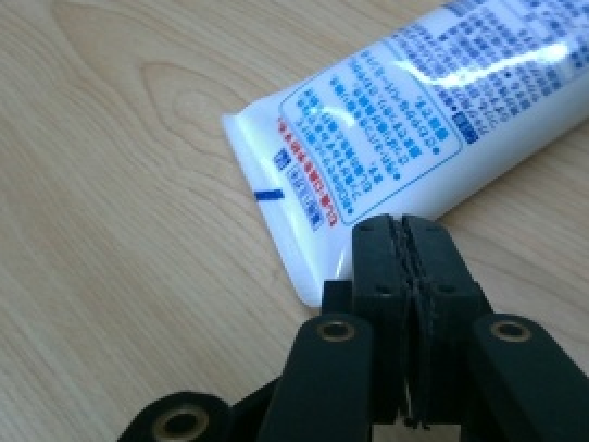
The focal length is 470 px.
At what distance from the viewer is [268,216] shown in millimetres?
123

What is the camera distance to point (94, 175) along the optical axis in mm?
148

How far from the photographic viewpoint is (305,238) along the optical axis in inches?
4.59

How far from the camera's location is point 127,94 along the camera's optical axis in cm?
16.0

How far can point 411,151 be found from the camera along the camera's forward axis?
10.9 centimetres

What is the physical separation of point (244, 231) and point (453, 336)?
7.0 cm

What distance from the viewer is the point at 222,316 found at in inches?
4.69

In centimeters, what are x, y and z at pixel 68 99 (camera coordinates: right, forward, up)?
(-7.3, 16.5, 4.0)

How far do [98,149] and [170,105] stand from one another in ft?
0.08

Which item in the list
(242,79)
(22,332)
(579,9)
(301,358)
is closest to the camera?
(301,358)

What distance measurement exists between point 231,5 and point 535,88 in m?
0.11

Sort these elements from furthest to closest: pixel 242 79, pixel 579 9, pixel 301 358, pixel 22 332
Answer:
pixel 242 79
pixel 22 332
pixel 579 9
pixel 301 358

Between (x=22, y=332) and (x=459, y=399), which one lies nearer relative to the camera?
(x=459, y=399)

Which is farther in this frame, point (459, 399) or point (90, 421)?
point (90, 421)

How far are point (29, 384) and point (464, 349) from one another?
0.11 meters

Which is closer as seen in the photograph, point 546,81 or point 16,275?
point 546,81

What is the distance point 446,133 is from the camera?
10.6 centimetres

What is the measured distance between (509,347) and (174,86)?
131 mm

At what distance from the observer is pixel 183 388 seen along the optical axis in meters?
0.11

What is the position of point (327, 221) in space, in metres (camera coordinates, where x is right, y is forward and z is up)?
(0.008, 0.115, 0.000)

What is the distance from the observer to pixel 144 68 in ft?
0.54

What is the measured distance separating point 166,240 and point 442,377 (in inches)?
3.38

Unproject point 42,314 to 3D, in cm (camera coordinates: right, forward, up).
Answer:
(-6.5, 13.2, -2.4)
